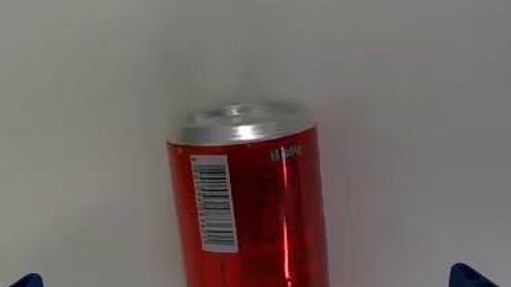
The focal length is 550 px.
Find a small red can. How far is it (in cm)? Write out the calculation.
Position in the image: (255, 266)
Edge pixels: (184, 268), (327, 256)
Size in the image = √((327 − 184)² + (268 − 256)²) = 144 px
Physical size ≈ 5.0 cm
Depth = focal length × physical size ÷ size in the image = 550 × 5.0 ÷ 144 = 19.1 cm
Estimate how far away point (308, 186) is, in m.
0.180
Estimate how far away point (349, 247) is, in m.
0.219
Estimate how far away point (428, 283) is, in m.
0.212
